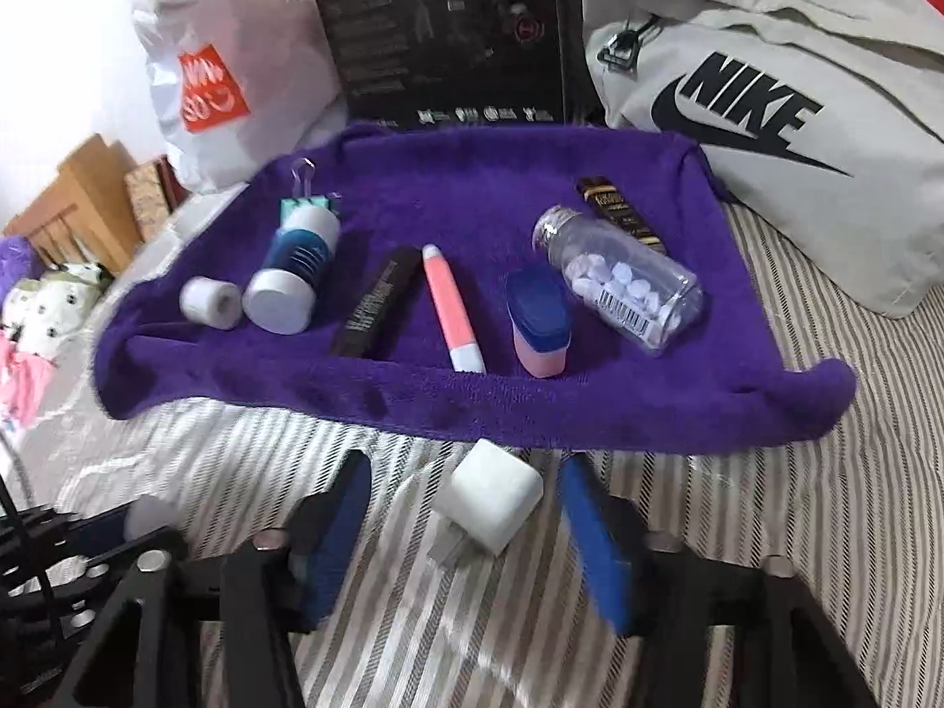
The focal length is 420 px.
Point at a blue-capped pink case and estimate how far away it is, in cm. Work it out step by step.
Position in the image: (539, 324)
Endpoints: (513, 324), (571, 314)
Size in pixels = sqrt((571 - 513)^2 + (324 - 314)^2) = 59 px
Real size: about 2.1 cm
Depth = focal length * real size / size in pixels = 420 * 2.1 / 59 = 14.9 cm
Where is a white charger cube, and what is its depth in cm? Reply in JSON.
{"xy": [488, 506], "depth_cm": 12.0}
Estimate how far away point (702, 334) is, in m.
0.17
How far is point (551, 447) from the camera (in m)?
0.15
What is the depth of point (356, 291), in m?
0.22
